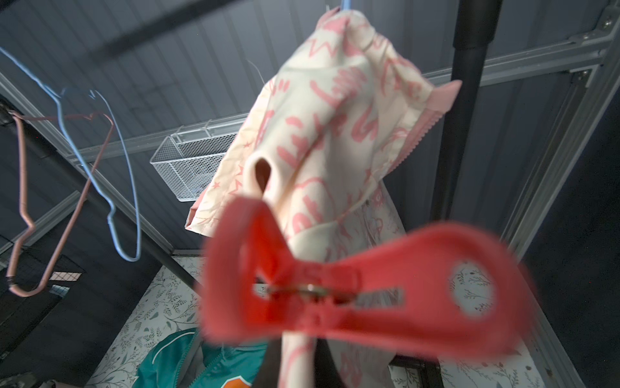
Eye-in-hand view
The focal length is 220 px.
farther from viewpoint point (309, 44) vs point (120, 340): Point (120, 340).
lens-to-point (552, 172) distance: 415 mm.
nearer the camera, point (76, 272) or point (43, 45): Point (43, 45).
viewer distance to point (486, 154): 447 mm.
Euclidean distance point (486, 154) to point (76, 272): 1013 mm.
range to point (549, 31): 318 mm.
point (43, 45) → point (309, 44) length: 687 mm.
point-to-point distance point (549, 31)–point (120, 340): 1214 mm.
